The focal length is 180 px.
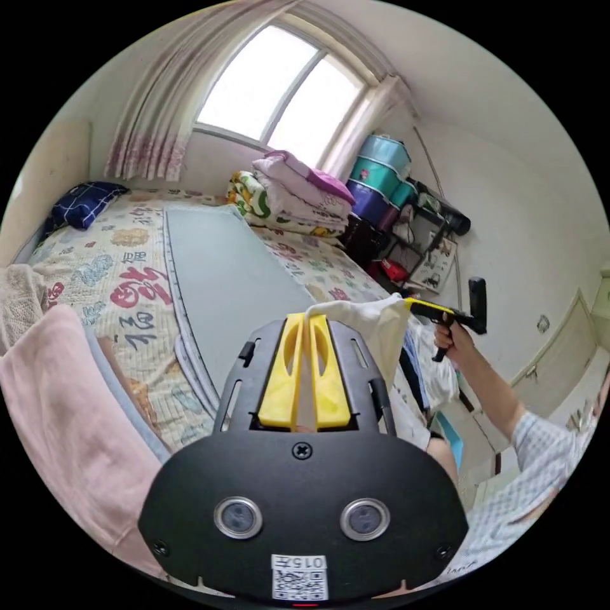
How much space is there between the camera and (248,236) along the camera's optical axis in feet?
3.444

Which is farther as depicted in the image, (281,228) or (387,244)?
(387,244)

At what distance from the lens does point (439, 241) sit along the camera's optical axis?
183.2 centimetres

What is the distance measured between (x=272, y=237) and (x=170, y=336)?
42.11 inches

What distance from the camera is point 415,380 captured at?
73.5cm

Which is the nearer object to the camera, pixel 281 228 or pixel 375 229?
pixel 281 228

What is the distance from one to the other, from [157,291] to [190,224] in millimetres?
602

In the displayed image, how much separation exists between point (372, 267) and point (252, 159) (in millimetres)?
2039

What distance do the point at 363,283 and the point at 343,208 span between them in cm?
74.2

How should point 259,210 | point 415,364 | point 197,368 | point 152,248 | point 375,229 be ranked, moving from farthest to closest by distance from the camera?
point 375,229 → point 259,210 → point 415,364 → point 152,248 → point 197,368

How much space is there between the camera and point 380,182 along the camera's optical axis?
1701 mm

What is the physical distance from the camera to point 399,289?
2.225m

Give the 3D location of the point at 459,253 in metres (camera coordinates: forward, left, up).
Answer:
(1.912, -2.187, 0.815)

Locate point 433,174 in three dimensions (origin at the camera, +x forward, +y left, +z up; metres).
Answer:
(1.805, -1.942, 2.064)

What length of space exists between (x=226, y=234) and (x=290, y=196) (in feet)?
1.941

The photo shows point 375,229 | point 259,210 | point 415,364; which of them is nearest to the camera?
point 415,364

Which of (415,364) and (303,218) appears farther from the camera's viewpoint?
(303,218)

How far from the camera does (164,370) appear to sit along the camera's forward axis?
345mm

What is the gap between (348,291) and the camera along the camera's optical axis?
3.740 feet

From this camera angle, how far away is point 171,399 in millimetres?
309

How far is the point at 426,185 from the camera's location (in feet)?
6.286

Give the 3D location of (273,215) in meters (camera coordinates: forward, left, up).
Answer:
(1.218, 0.242, 0.715)

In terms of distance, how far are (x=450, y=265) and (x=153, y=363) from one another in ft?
10.107
